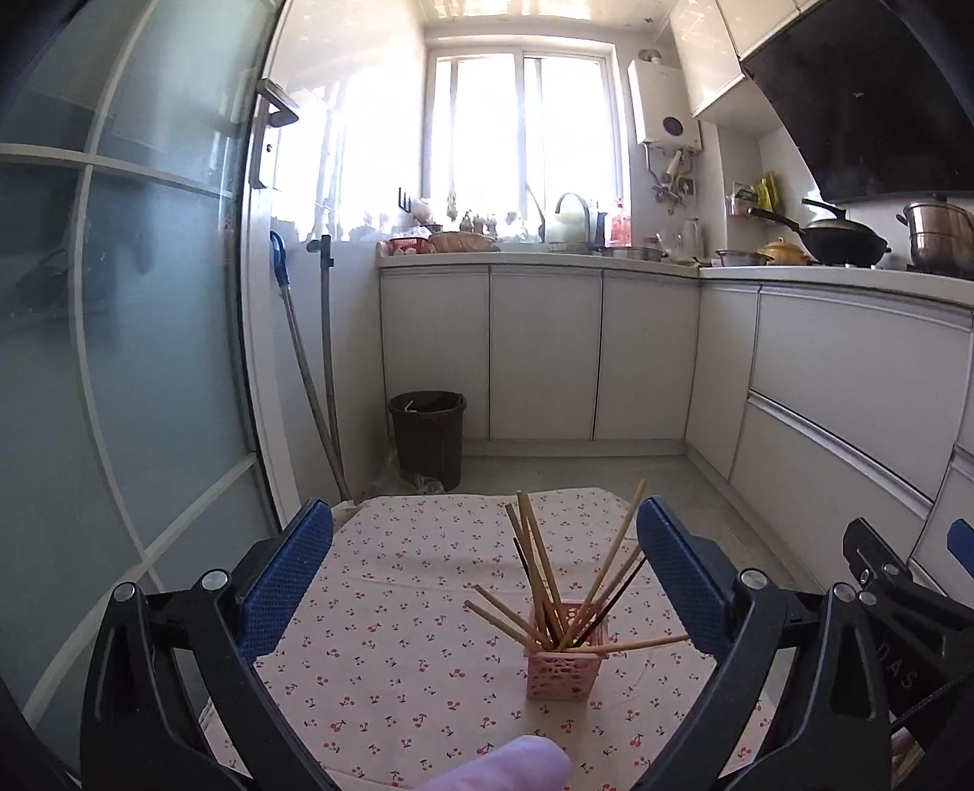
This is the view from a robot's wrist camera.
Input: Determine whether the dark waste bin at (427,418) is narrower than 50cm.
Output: Yes
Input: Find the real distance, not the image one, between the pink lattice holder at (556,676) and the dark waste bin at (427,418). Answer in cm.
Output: 89cm
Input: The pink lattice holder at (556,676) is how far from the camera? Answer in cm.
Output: 28cm
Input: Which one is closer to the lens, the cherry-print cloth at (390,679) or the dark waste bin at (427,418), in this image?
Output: The cherry-print cloth
